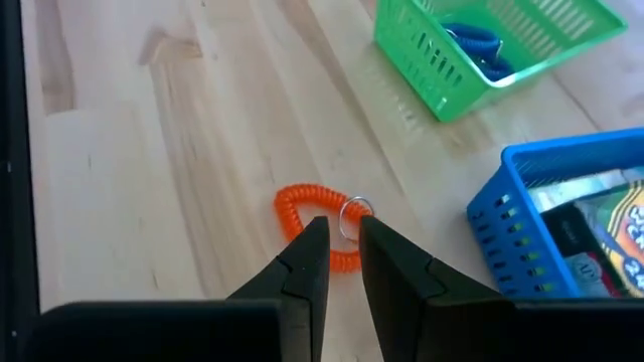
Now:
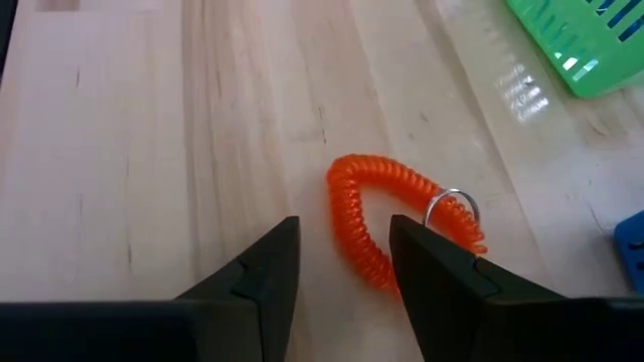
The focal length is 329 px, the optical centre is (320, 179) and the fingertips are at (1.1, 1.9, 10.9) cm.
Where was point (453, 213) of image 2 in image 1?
[357, 212]
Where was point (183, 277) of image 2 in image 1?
[194, 285]
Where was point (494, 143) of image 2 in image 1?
[389, 162]
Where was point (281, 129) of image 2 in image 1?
[241, 176]
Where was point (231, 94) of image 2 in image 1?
[203, 156]
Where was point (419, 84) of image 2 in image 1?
[334, 128]
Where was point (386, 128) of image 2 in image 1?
[315, 163]
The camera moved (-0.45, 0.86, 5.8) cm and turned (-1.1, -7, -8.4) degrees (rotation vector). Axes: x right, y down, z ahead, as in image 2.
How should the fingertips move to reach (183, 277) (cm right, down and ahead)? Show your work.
Match in image 1: (194, 285)
Lens distortion: small
With the camera's turn undone = (194, 285) rotated by (1.1, 7, 8.4) degrees = (226, 258)
Shift in x = 226 - 183 = 43 px
Pixels from centre = 226 - 320 = -94 px
Depth = (focal length * move right - pixels from centre * move ahead) / shift = (329 * (-0.45) - (-94) * 5.8) / 43 = (-148.05 - (-545.2)) / 43 = 397.15 / 43 = 9.2 cm
Right of the camera = (x - centre x) * depth / focal length = (183 - 320) * 9.2 / 329 = -3.8 cm
Down from the camera = (y - centre y) * depth / focal length = (277 - 179) * 9.2 / 329 = 2.7 cm
Offset = (right, down, depth) - fingertips = (-3.8, 2.7, 9.2) - (1.1, 1.9, 10.9) = (-4.9, 0.8, -1.7) cm
Between the fingers? maybe
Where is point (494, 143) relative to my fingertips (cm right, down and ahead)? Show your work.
Match in image 1: (389, 162)
Lens distortion: small
With the camera's turn undone = (389, 162) rotated by (1.1, 7, 8.4) degrees = (435, 169)
Shift in x = 435 - 494 = -59 px
Pixels from centre = 435 - 320 = 115 px
Depth = (focal length * move right - pixels from centre * move ahead) / shift = (329 * (-0.45) - 115 * 5.8) / (-59) = (-148.05 - 667) / (-59) = -815.05 / (-59) = 13.8 cm
Right of the camera = (x - centre x) * depth / focal length = (494 - 320) * 13.8 / 329 = 7.3 cm
Down from the camera = (y - centre y) * depth / focal length = (143 - 179) * 13.8 / 329 = -1.5 cm
Offset = (right, down, depth) - fingertips = (7.3, -1.5, 13.8) - (1.1, 1.9, 10.9) = (6.2, -3.4, 2.9) cm
Between the fingers? no
